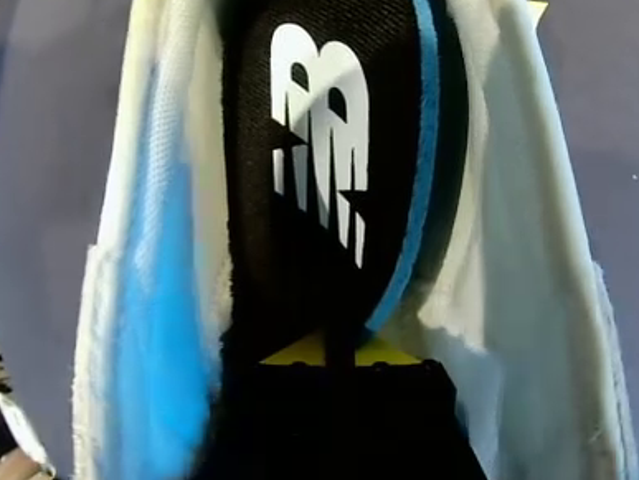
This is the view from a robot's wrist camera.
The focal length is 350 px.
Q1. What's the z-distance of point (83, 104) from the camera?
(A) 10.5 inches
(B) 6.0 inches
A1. B

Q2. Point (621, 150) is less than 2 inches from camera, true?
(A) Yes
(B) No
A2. B

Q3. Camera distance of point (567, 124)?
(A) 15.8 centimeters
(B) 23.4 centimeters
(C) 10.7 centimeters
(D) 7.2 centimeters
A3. C

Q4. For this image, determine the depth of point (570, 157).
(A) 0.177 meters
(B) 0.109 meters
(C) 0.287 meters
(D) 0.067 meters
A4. B

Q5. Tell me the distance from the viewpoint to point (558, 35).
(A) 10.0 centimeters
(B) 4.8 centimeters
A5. A

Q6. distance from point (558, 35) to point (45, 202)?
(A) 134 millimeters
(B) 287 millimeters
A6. B

